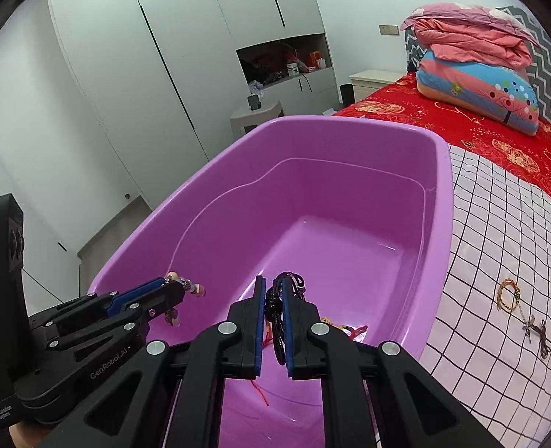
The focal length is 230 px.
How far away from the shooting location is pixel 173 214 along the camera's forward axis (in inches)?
9.11

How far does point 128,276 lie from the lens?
7.73 inches

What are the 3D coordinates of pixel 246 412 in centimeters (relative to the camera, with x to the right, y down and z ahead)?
(-3.5, 23.1, 20.6)

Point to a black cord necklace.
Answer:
(276, 305)

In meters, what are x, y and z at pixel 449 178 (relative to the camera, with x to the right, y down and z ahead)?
(0.142, -0.039, 0.142)

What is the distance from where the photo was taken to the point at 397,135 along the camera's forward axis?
0.22 metres

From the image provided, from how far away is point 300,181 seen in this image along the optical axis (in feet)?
1.19

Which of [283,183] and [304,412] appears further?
[283,183]

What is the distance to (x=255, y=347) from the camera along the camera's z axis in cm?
7.1

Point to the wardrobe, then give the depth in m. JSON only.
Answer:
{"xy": [182, 54], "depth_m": 1.028}

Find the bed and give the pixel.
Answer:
(492, 246)

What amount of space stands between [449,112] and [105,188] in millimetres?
2383

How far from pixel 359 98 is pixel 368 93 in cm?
11.2

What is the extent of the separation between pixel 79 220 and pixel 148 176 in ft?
3.25

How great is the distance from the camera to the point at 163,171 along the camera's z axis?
1.34 meters

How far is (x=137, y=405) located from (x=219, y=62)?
1660 millimetres

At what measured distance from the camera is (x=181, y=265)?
250mm

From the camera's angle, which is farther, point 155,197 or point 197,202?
point 155,197

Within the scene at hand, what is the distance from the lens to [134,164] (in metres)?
1.19

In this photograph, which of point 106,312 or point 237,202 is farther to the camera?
point 237,202
